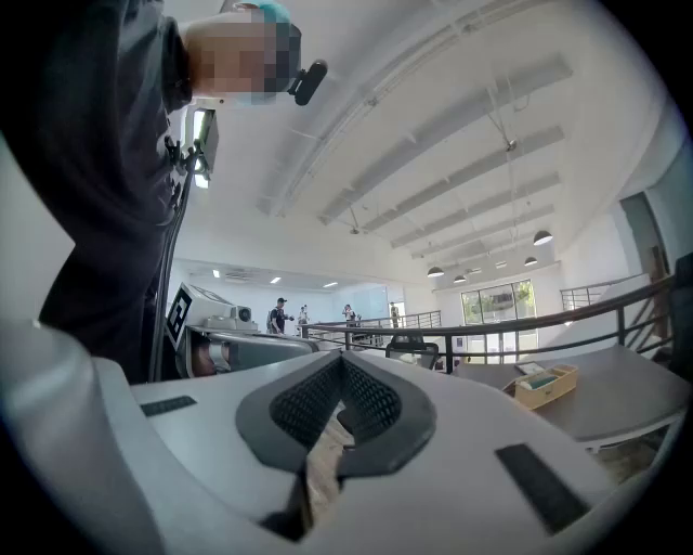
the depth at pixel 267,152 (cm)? 204.6
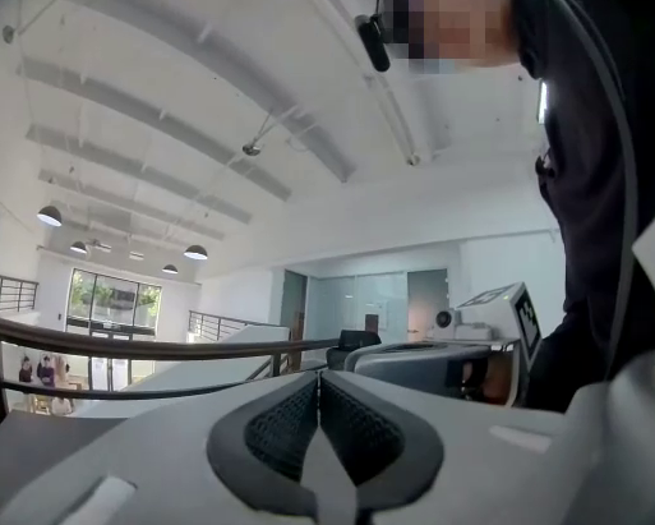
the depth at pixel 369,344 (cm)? 141.1
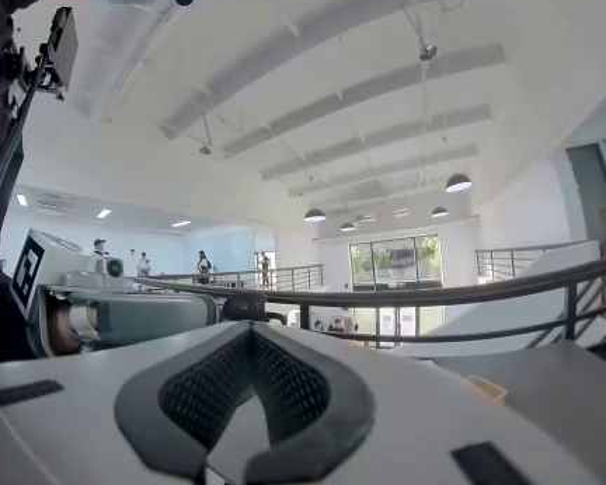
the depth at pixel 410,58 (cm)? 234.8
